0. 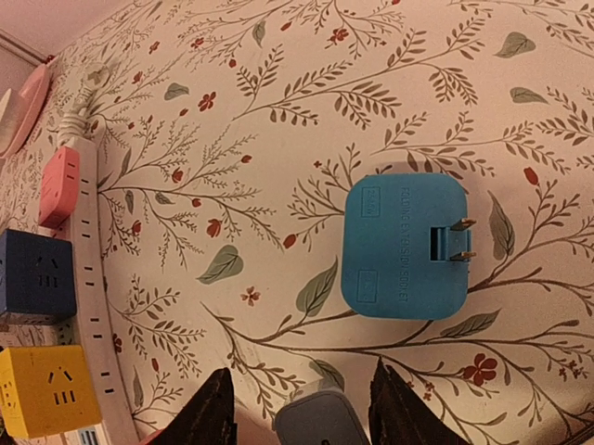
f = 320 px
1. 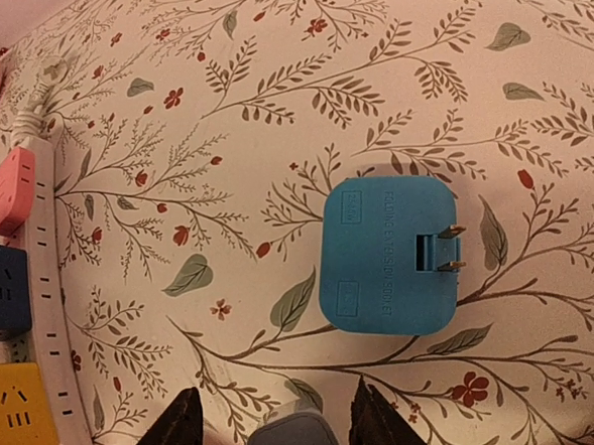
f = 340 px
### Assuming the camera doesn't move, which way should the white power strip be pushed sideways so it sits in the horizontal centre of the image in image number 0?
right

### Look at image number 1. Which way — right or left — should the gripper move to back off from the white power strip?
right

